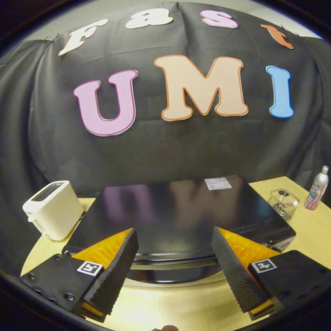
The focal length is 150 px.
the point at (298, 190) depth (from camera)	466 mm.
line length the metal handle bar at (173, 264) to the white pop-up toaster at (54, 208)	410 mm.
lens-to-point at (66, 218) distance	391 mm.
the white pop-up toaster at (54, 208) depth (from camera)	348 mm.
